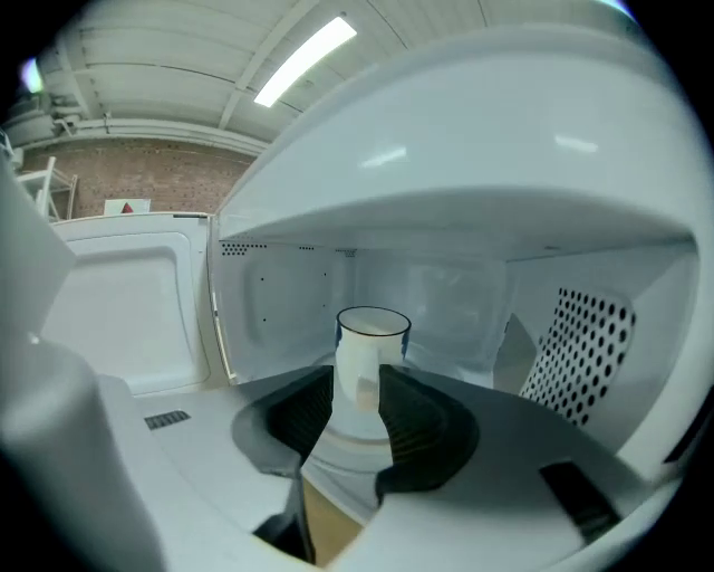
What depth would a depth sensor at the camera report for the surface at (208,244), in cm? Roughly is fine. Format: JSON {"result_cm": 16}
